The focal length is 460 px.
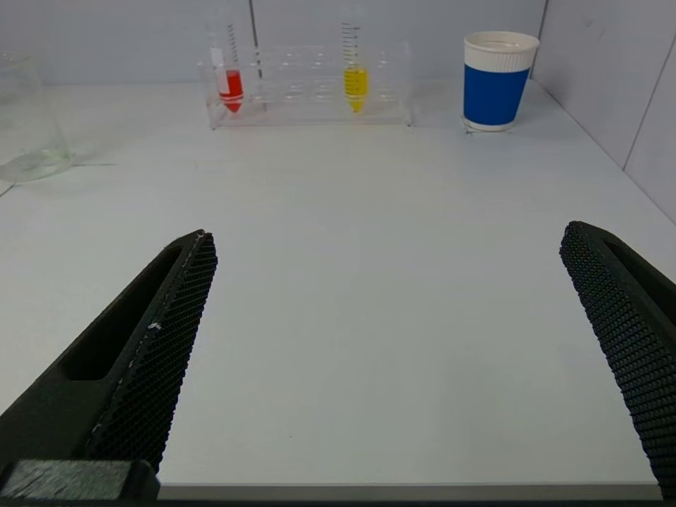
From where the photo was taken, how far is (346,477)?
0.21 metres

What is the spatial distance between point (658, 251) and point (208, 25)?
0.61 metres

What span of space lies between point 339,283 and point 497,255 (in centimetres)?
12.1

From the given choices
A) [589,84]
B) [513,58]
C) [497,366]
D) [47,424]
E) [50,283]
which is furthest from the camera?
[589,84]

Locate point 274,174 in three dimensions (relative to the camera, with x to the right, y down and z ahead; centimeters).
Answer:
(-6.2, -7.6, 45.0)

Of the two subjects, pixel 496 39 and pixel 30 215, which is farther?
pixel 496 39

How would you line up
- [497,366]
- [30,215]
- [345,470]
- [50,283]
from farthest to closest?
1. [30,215]
2. [50,283]
3. [497,366]
4. [345,470]

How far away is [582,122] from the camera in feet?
1.69

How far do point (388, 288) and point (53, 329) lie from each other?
220mm

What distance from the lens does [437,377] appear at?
256mm

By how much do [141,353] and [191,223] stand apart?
32.1 centimetres

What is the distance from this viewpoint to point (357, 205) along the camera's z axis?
40.3 centimetres

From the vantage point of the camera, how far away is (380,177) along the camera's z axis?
440 mm

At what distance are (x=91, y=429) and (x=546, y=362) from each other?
0.25 metres

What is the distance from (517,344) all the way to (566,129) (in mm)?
350

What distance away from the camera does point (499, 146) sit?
0.48m

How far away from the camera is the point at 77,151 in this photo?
51.3 centimetres

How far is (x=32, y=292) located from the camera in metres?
0.33

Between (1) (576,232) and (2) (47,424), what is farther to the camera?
(1) (576,232)

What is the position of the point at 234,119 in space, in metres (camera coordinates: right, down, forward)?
(-0.122, -0.159, 0.551)

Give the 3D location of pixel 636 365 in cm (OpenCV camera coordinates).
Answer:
(6.0, 2.2, 8.9)

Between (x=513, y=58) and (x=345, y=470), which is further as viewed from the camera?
(x=513, y=58)

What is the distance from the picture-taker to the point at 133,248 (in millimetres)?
364
